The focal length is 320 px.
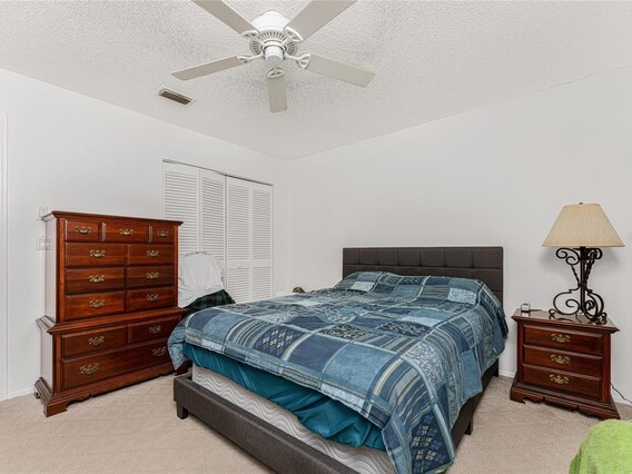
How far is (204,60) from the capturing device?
250 cm

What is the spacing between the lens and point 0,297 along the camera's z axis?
2574 millimetres

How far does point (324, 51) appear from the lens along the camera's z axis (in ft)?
7.74

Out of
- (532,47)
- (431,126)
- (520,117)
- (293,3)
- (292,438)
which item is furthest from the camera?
(431,126)

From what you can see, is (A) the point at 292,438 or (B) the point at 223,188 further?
(B) the point at 223,188

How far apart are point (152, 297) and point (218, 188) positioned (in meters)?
1.78

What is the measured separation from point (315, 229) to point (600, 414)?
354cm

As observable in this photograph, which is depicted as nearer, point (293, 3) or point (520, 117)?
point (293, 3)

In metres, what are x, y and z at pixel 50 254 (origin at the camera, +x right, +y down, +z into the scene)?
(-2.25, 0.15, 2.65)

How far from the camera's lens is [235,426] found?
1825 mm

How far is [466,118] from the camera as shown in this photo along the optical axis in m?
3.45

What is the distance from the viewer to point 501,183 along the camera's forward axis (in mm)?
3222

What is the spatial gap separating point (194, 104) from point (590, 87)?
12.0 feet

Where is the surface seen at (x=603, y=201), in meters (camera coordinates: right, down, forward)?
(2.44, -0.30, 2.74)

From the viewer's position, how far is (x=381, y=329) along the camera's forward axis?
1.86 meters

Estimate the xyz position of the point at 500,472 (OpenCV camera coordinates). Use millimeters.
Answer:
(1003, 1285, 1753)

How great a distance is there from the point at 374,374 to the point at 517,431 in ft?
5.12

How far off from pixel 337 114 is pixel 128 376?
10.7 feet

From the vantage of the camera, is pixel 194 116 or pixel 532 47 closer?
pixel 532 47

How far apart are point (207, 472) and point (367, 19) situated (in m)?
2.86

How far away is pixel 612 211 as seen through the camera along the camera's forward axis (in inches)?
106

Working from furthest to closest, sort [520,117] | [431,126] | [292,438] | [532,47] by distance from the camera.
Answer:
[431,126]
[520,117]
[532,47]
[292,438]

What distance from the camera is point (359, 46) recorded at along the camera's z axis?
231 cm
